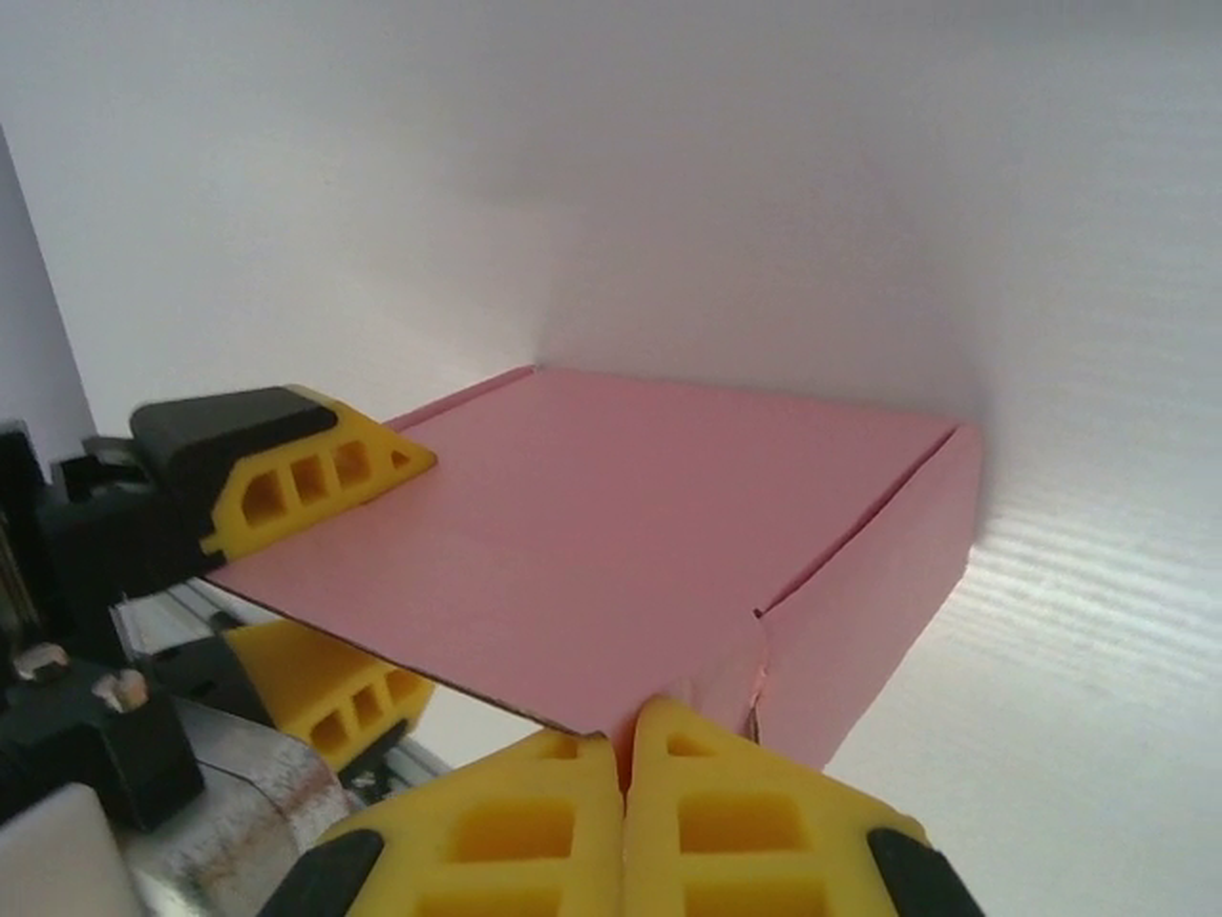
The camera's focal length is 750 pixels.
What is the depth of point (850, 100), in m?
0.168
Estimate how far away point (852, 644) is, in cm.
13.9
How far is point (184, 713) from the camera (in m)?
0.158
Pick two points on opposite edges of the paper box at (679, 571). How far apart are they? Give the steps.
Actual span ≈ 14.1 cm
Endpoints: (316, 526), (940, 604)
Span in pixels = sqrt((940 - 316)^2 + (604 - 526)^2) = 629 px
